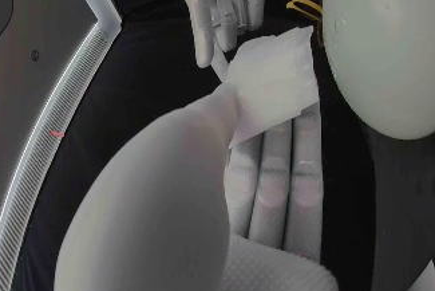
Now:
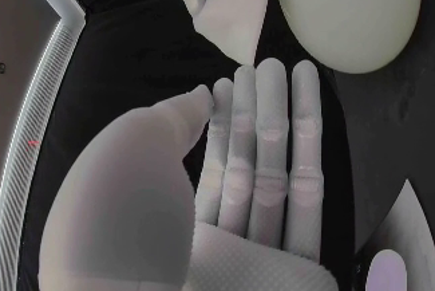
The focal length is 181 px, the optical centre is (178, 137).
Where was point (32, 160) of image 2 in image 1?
[52, 149]
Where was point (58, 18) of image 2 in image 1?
[95, 19]
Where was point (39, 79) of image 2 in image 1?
[70, 74]
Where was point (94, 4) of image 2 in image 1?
[131, 13]
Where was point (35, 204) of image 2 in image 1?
[47, 192]
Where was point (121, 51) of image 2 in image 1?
[152, 64]
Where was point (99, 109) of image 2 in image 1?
[124, 116]
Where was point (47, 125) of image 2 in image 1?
[71, 120]
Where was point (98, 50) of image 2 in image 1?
[130, 58]
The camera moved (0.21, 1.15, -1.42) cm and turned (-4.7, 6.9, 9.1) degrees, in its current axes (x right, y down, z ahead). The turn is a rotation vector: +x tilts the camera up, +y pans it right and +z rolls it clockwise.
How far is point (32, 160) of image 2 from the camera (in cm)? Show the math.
Same point in image 1: (52, 149)
Lens distortion: too large to triangulate
Depth ≈ 119.9 cm
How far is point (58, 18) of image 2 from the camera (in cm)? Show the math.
Same point in image 1: (95, 19)
Lens distortion: too large to triangulate
Depth ≈ 129.4 cm
